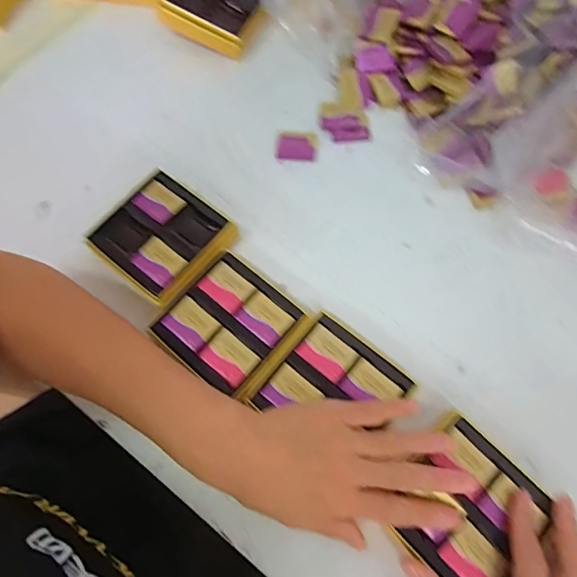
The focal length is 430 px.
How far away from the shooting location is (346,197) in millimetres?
425

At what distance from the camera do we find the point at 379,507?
11.47 inches

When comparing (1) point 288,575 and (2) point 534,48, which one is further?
(2) point 534,48

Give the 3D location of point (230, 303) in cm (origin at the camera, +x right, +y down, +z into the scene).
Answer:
(-4.8, 1.2, 35.9)

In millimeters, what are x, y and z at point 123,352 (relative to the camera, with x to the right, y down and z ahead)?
(-117, 45, 308)

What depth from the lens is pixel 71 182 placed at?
513 mm

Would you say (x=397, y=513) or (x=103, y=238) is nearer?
(x=397, y=513)

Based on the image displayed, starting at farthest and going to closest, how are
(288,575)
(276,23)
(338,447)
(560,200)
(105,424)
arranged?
(276,23) > (560,200) > (105,424) > (288,575) > (338,447)

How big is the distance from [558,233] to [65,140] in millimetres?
515

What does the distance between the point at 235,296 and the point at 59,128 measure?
299 mm

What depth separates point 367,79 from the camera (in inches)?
18.24

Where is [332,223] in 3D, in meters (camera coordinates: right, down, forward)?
(0.043, -0.062, 0.417)

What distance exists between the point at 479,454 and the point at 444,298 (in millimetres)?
130

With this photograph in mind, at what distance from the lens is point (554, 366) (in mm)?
356

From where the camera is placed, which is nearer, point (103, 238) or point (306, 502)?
point (306, 502)

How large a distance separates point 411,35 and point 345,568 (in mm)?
492

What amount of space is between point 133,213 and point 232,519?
267mm

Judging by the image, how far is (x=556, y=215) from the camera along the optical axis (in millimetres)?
400

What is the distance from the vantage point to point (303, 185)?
43.8 centimetres

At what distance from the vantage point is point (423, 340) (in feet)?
1.218

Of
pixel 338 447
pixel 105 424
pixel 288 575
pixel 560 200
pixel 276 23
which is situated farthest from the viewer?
pixel 276 23

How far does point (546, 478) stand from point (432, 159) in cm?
28.8

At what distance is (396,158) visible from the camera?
16.65 inches
